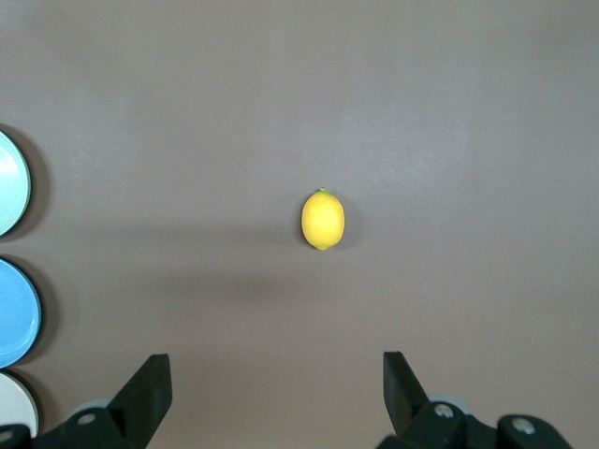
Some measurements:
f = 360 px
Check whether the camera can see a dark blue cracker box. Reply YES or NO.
NO

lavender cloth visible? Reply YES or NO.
NO

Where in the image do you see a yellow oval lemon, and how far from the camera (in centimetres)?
(323, 219), 51.6 centimeters

